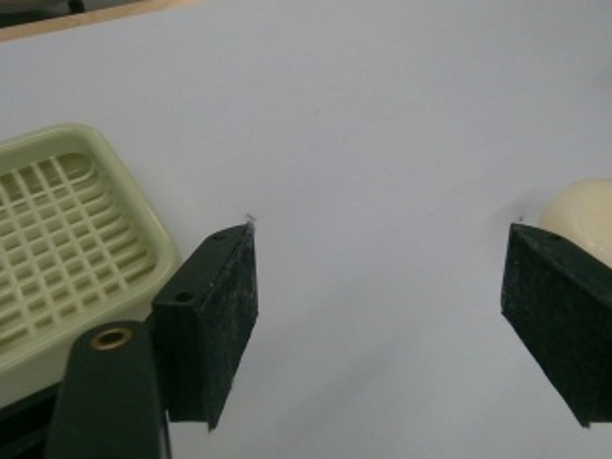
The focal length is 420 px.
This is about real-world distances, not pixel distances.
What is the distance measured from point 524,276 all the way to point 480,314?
4.33 inches

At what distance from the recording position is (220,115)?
28.1cm

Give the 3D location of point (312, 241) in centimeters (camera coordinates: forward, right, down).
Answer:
(21.4, 0.4, 0.6)

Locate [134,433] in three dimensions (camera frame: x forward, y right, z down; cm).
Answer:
(5.1, -2.0, 2.4)

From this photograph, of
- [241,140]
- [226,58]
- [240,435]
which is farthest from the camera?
[226,58]

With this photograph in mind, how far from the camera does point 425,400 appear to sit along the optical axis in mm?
164

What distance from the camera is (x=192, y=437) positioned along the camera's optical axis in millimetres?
156

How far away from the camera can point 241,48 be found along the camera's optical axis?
33.7cm

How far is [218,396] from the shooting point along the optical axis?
0.252ft

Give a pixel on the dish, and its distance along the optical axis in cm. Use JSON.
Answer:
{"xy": [31, 243], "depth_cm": 19.1}

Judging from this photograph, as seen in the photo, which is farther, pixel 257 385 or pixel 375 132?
pixel 375 132

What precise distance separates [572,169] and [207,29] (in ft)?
0.998

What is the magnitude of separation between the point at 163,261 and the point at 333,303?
76 millimetres

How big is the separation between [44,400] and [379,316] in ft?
0.471

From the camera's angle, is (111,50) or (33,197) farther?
(111,50)

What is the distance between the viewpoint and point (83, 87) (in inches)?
11.74

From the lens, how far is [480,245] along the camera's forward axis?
0.215 m

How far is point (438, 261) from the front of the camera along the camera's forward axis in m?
0.208
